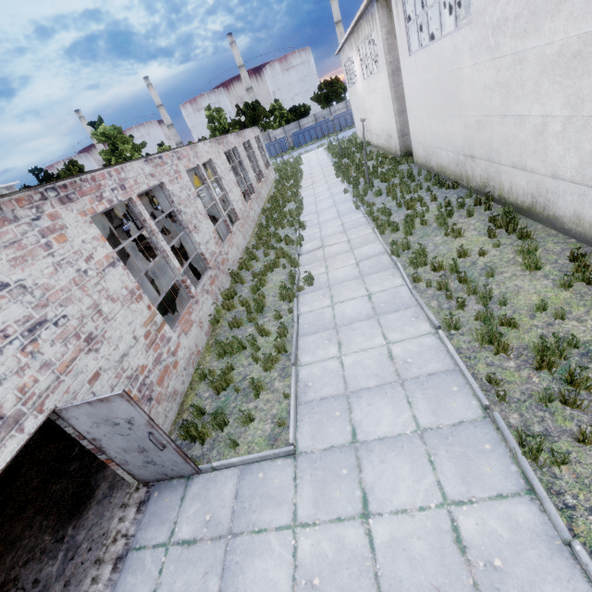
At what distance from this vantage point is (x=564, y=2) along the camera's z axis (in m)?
5.45

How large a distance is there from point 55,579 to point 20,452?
431 centimetres

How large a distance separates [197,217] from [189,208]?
0.49 metres

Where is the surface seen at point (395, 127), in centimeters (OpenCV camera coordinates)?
(603, -1024, 1795)

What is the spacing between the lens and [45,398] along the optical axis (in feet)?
13.9

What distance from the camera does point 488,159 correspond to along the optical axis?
9.30 metres

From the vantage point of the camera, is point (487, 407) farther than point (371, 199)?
No

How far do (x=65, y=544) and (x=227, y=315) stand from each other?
20.1 ft

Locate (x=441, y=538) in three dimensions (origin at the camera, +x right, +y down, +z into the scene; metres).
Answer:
(1.69, 2.81, 3.42)

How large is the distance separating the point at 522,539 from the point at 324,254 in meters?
8.95

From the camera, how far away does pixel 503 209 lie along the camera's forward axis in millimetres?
8609

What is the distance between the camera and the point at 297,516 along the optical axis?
4133mm

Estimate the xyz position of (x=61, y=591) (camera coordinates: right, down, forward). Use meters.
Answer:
(-3.41, 4.30, 4.31)

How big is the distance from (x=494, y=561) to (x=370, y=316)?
183 inches

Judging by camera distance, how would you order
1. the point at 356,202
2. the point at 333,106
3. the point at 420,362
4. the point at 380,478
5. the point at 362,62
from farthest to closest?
the point at 333,106 > the point at 362,62 > the point at 356,202 > the point at 420,362 > the point at 380,478

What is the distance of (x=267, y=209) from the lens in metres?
18.9

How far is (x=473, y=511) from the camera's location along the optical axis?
3.52 meters

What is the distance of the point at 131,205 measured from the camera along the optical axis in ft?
24.6

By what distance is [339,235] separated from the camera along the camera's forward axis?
12.0 m

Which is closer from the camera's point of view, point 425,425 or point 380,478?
point 380,478

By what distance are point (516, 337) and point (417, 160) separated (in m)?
13.5

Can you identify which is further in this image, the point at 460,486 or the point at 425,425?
the point at 425,425

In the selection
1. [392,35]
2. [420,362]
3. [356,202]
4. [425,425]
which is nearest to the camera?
[425,425]
